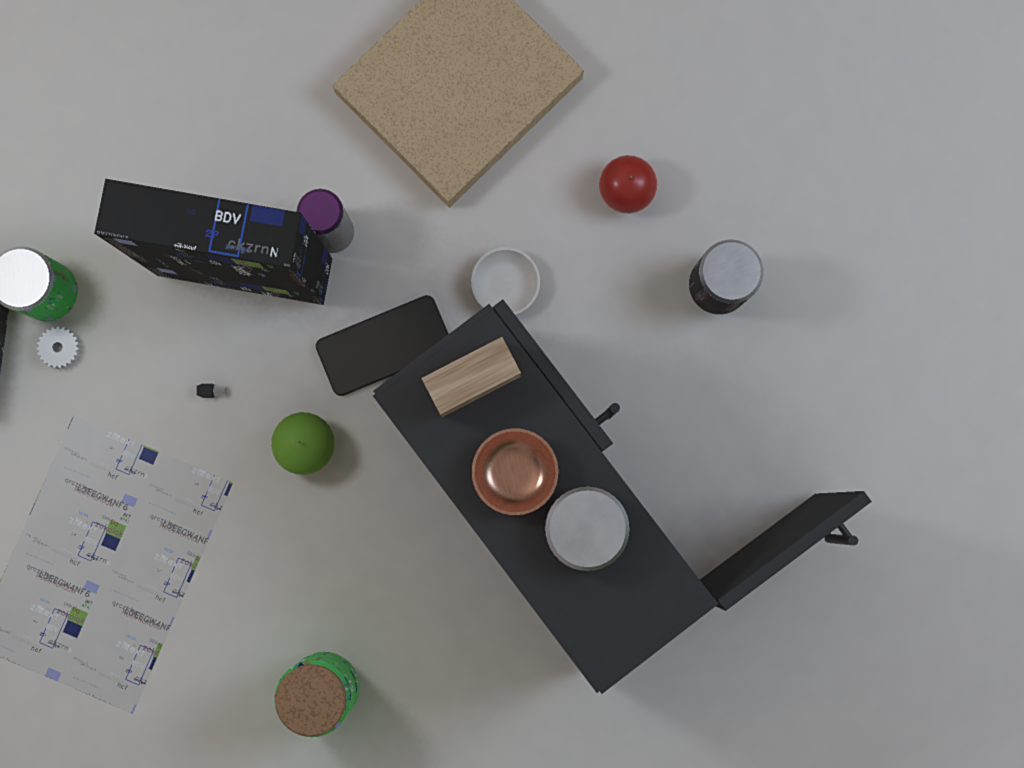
The bowl @ x=515, y=471 appears at a camera distance of 1.59 meters.
The vector from the plug @ x=210, y=390 to the box @ x=215, y=241 has a length of 0.31 meters.
The estimated depth of the jar @ x=317, y=694 from the camera is 1.69 meters.
Taking depth into account, the bowl @ x=515, y=471 and the jar @ x=317, y=694 are 0.35 meters apart.
The distance between the lens and the plug @ x=210, y=390 is 1.84 meters.
The vector from the spot at x=673, y=509 to the spot at x=226, y=486 has a length of 0.54 meters.
Along the camera's viewing axis, the box @ x=215, y=241 is 1.58 meters out.
From the look of it, the spot at x=666, y=224 is 1.88 meters from the camera.
